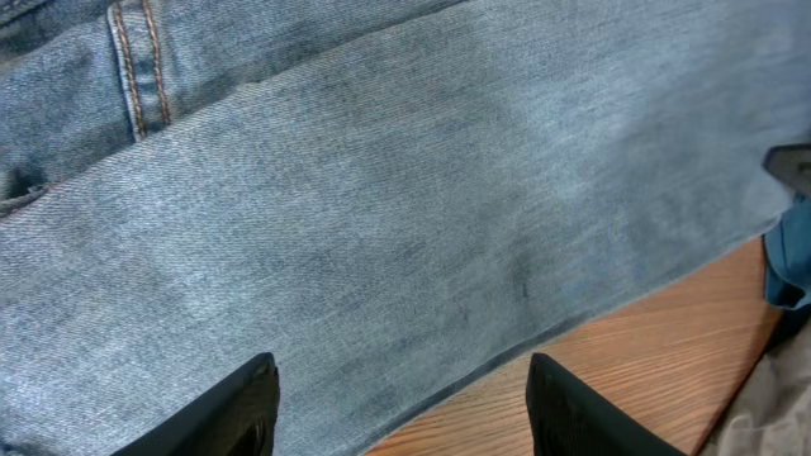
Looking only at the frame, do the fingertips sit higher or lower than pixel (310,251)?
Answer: lower
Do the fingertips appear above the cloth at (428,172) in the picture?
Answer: no
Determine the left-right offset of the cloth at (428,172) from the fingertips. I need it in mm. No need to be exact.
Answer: 11 right
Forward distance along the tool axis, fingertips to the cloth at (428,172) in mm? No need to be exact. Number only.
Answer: 119
